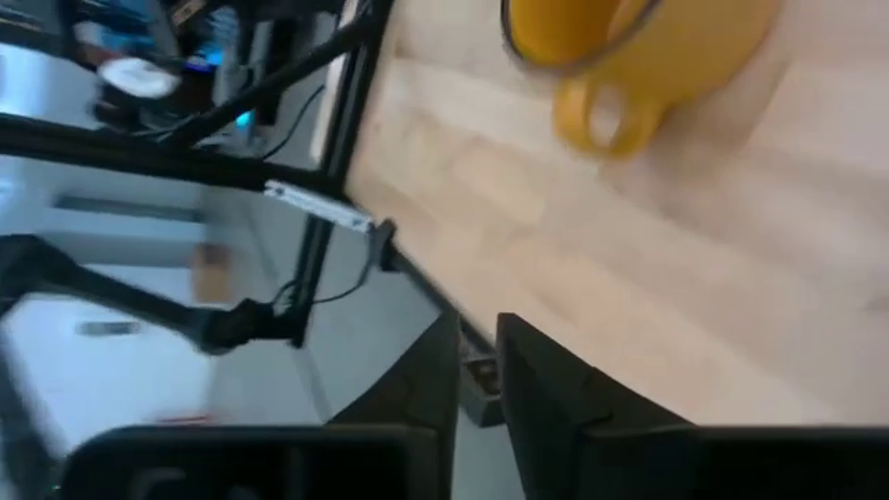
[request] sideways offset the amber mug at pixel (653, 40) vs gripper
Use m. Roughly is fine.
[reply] right: 0.08 meters
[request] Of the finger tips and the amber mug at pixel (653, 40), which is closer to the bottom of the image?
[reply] the finger tips
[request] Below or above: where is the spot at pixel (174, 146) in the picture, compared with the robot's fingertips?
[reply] above
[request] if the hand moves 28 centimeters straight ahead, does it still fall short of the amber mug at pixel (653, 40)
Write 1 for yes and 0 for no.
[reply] 0
